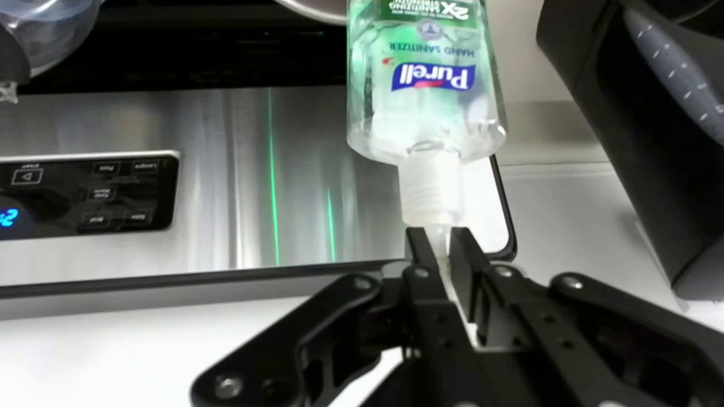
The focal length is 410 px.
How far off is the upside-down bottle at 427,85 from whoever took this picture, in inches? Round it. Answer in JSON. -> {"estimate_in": 7}
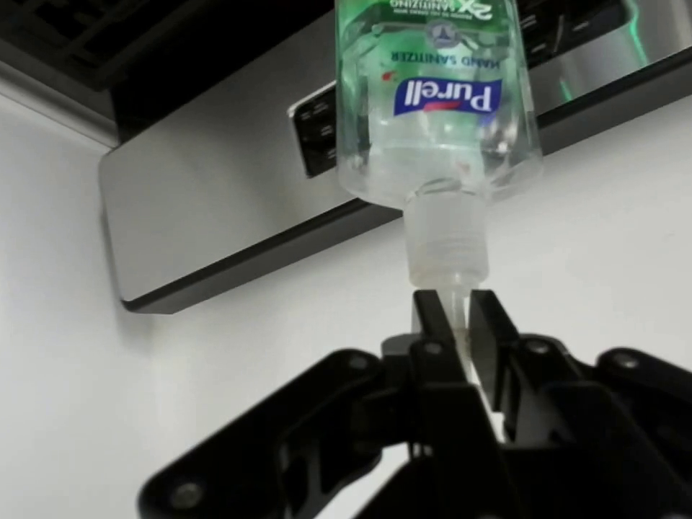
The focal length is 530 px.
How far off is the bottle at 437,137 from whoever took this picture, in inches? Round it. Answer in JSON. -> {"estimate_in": 7}
